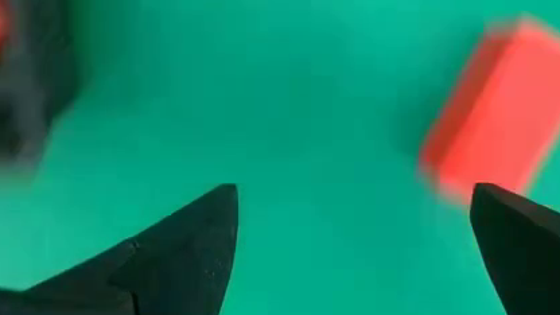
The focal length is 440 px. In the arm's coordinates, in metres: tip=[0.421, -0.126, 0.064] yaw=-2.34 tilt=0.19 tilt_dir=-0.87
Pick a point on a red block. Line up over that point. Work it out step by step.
Red block: pixel (524, 82)
Spot straight below the gripper: (337, 145)
Error right in the image ~ 0.061 m
Error up in the image ~ 0.027 m
Image right, in the arm's axes = (cos(yaw), sin(yaw)) = (cos(-2.34), sin(-2.34)) = (-0.696, -0.718)
Image up, in the arm's axes = (-sin(yaw), cos(yaw)) = (0.718, -0.696)
Move = error right * image right + error up * image up = 0.061 * (-0.696, -0.718) + 0.027 * (0.718, -0.696) = (-0.023, -0.063) m
Goal = tip + move = (0.421, -0.126) + (-0.023, -0.063) = (0.398, -0.189) m
Length of the move = sqrt((-0.023)**2 + (-0.063)**2) = 0.067 m
Lined up to begin with (within 0.02 m)? 0.067 >= 0.02, so no
